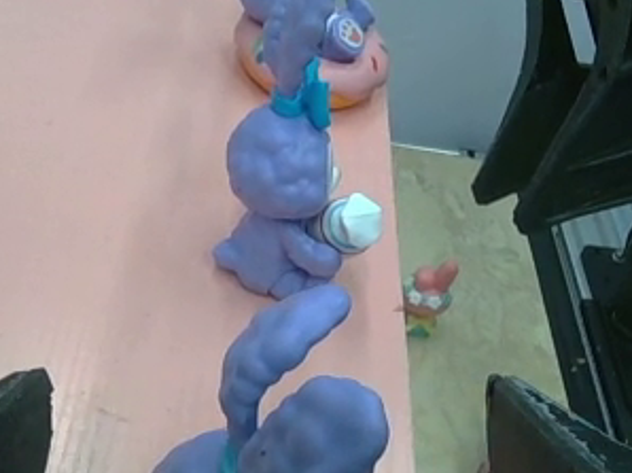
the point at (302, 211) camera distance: 21.9cm
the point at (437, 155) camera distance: 92.9cm
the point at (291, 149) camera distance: 21.4cm
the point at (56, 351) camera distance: 21.2cm
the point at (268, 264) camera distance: 23.5cm
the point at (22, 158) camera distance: 26.3cm
